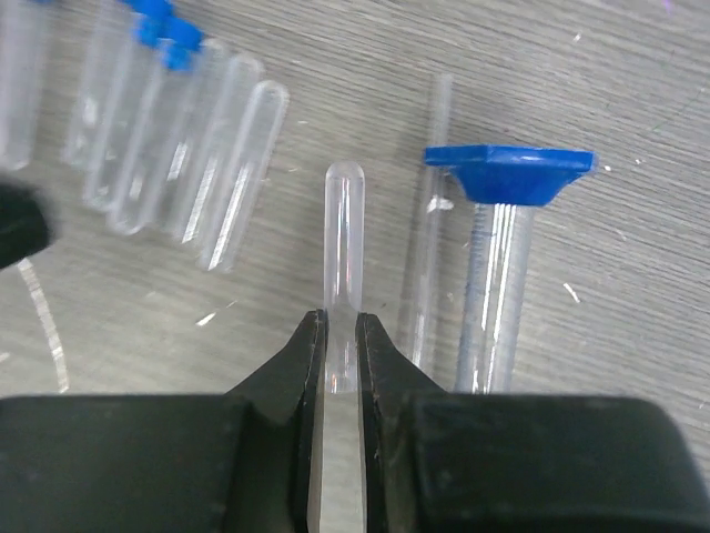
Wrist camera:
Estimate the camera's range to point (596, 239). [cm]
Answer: Close to 17.4 cm.
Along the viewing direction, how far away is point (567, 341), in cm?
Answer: Roughly 17.8 cm.
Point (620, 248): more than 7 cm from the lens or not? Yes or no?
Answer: yes
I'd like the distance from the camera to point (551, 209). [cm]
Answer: 17.3 cm, roughly.
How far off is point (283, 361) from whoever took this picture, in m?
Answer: Roughly 0.099 m from the viewpoint.
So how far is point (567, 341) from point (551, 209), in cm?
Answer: ~5.5 cm
